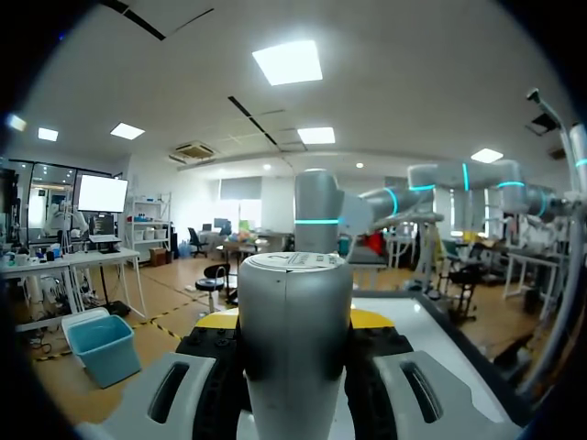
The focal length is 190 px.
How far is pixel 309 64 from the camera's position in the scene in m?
1.40

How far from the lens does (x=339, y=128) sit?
290.3 centimetres

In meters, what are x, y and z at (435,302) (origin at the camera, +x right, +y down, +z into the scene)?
(1.469, 0.808, 1.590)

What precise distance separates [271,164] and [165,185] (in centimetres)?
287.6

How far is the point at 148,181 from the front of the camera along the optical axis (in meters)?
3.64

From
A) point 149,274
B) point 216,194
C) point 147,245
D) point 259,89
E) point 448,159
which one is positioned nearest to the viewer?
point 259,89

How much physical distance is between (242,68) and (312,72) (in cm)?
72.2

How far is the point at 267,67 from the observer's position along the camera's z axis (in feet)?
4.64

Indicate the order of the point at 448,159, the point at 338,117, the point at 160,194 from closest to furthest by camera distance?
1. the point at 338,117
2. the point at 448,159
3. the point at 160,194

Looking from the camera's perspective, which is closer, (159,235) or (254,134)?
(254,134)

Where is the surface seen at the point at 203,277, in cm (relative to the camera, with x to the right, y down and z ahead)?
(-175.3, 93.3, 320.5)

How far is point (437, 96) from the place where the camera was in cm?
149.5

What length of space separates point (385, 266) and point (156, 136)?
4.03m

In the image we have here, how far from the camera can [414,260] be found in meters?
2.22

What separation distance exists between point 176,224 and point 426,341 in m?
5.58

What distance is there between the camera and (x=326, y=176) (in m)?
0.39

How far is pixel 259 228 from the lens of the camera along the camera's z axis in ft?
16.79

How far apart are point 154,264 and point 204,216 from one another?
2424 mm

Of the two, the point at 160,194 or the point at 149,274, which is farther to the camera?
the point at 160,194

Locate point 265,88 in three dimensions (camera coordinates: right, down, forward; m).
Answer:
(-0.385, -1.636, 1.850)

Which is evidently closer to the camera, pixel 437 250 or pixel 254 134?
pixel 437 250

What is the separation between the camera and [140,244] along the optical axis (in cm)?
336.4

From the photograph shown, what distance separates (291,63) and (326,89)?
25.04 inches
